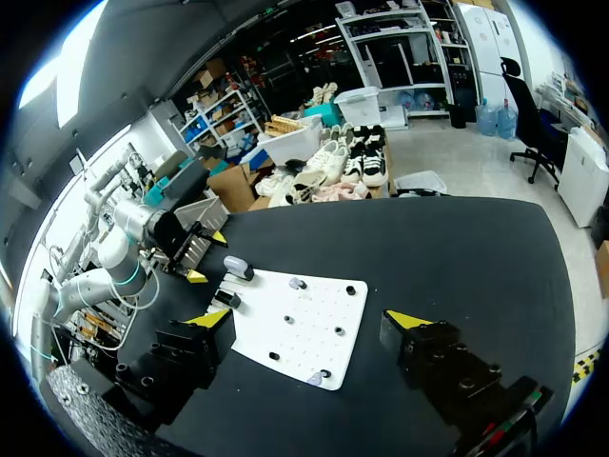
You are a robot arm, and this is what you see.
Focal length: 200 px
Question: Does the spot at (177, 191) or the spot at (363, 278) sit farther from the camera?
Answer: That's the spot at (177, 191).

Question: From the camera's point of view, which is nearer: the spot at (348, 118) or the spot at (226, 271)?
Answer: It's the spot at (226, 271).

Question: Which is nearer to the camera, would you say: the spot at (219, 191) or the spot at (399, 253)?
Answer: Looks like the spot at (399, 253).

Question: What depth would a depth sensor at the camera report for the spot at (270, 391)?
Answer: Estimated at 22.2 centimetres.

Question: I'd like to know the distance between the spot at (399, 253) and the spot at (363, 278).
Answer: Around 7.0 centimetres.

